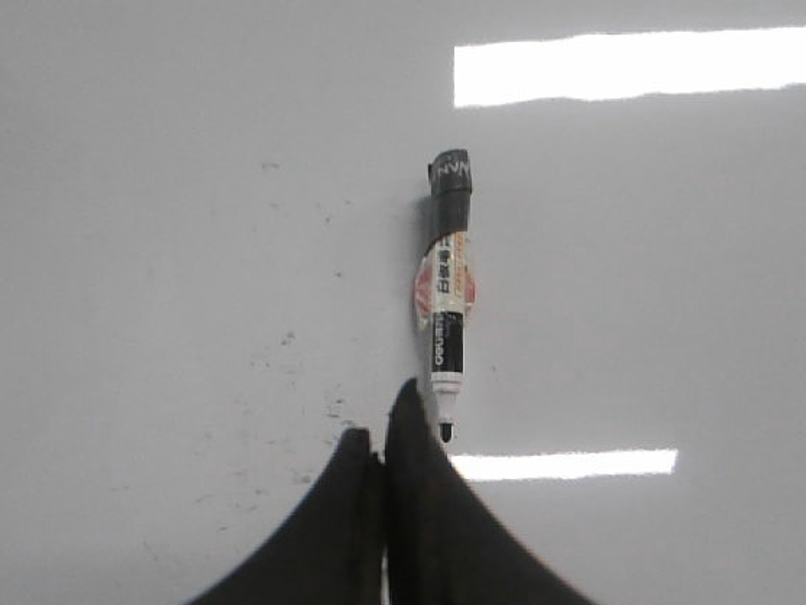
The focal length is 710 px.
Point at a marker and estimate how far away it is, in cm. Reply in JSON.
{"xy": [449, 174], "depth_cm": 33.8}
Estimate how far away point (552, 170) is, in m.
0.371
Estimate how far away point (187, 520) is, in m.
0.326
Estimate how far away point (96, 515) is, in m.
0.327
